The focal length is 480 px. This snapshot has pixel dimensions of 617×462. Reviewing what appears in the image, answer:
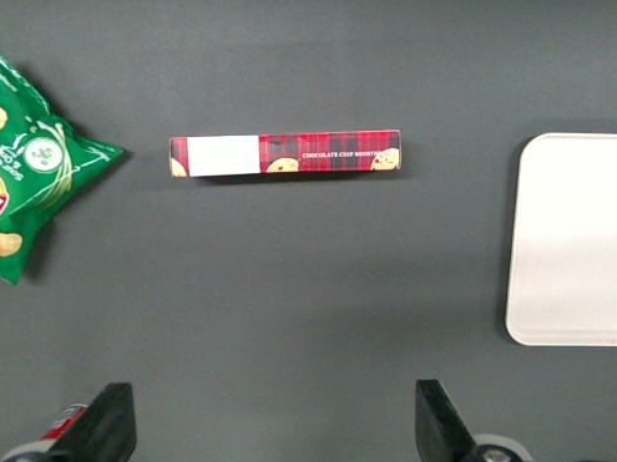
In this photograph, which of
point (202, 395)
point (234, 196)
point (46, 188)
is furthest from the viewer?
point (202, 395)

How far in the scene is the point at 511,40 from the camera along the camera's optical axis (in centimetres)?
55.9

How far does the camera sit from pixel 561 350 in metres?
0.63

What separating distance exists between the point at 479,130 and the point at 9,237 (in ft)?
1.79

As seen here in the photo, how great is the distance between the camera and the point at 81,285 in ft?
1.97

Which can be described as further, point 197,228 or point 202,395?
point 202,395

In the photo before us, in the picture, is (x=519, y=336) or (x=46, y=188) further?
(x=519, y=336)

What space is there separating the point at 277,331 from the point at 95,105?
0.35 meters

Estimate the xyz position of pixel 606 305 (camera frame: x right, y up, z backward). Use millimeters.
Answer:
(382, -96, -618)

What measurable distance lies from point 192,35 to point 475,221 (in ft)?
1.32

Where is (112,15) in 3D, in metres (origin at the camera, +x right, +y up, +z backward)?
(-0.223, 0.246, -0.545)

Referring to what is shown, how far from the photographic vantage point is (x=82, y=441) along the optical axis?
11.5 centimetres

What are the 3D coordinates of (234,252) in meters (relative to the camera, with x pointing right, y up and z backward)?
(-0.091, -0.026, -0.597)

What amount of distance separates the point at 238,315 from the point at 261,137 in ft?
0.78

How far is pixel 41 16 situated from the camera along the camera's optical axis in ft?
1.78

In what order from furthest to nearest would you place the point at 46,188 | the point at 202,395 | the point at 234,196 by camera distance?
the point at 202,395 > the point at 234,196 > the point at 46,188

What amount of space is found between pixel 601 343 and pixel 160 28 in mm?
673

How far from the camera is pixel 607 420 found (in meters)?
0.65

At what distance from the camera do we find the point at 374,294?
611mm

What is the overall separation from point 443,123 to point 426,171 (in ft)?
0.19

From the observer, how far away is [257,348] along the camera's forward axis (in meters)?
0.62

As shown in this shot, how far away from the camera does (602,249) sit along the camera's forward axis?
606 millimetres
